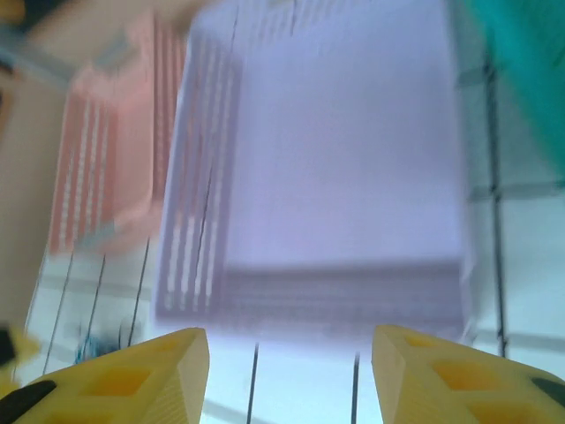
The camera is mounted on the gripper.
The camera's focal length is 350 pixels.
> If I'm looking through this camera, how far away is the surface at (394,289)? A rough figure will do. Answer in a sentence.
The surface at (394,289) has a depth from the camera of 11 in.
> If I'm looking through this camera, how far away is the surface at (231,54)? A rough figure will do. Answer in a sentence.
The surface at (231,54) has a depth from the camera of 16 in.
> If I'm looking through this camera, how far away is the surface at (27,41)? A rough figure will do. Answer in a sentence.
The surface at (27,41) has a depth from the camera of 26 in.
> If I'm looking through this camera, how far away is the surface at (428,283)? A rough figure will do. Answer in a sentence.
The surface at (428,283) has a depth from the camera of 10 in.
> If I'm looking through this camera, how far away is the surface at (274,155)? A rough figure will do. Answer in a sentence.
The surface at (274,155) has a depth from the camera of 15 in.
